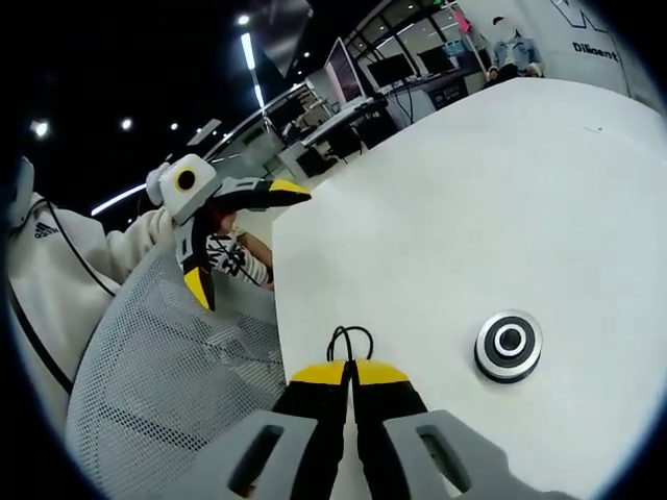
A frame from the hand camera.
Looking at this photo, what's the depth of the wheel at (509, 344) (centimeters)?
about 8.7 centimeters
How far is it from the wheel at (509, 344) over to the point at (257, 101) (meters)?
about 5.816 meters
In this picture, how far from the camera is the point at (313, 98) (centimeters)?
about 431.7 centimeters
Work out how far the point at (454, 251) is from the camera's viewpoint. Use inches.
about 7.0 inches
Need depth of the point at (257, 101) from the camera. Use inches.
about 158.6 inches
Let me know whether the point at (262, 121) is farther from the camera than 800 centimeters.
no
